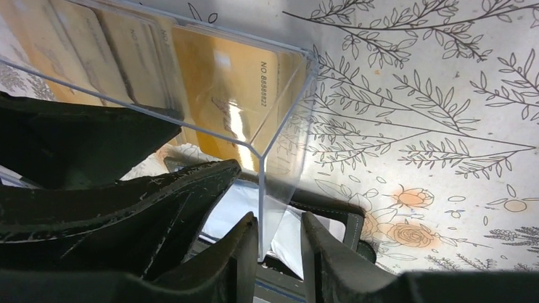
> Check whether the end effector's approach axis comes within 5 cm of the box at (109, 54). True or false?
False.
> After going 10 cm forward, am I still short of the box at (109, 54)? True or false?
False.
